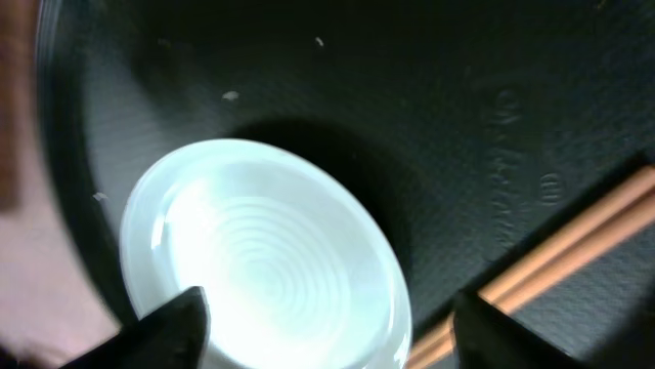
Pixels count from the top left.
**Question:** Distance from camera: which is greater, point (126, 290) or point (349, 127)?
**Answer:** point (126, 290)

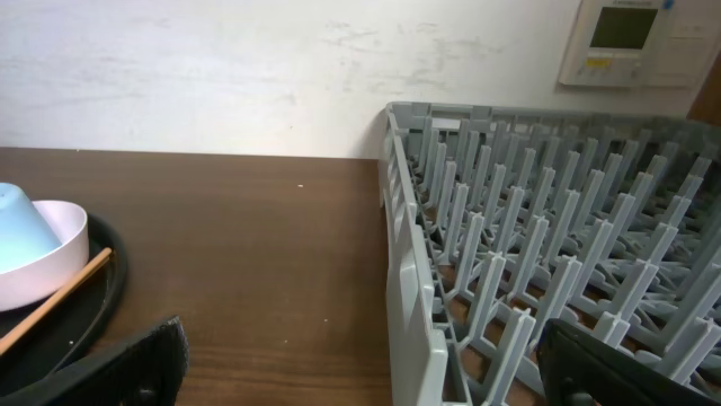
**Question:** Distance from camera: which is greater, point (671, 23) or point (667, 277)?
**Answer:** point (671, 23)

